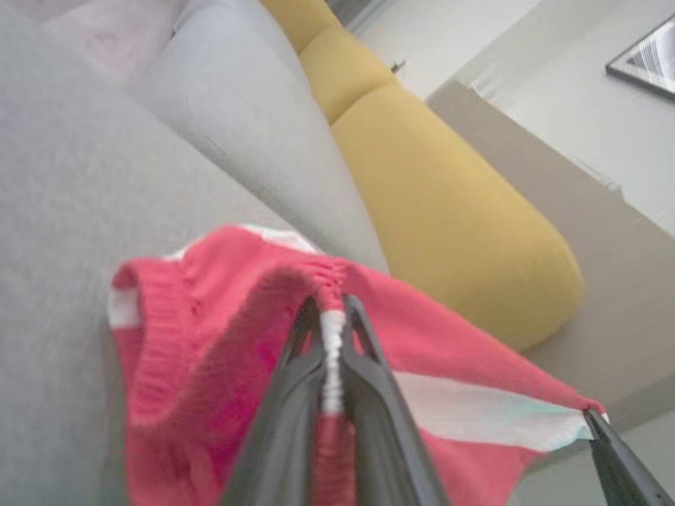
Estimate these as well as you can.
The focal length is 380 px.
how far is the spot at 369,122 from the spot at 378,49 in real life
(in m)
1.51
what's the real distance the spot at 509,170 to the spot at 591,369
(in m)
0.71
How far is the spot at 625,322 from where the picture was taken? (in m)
0.83
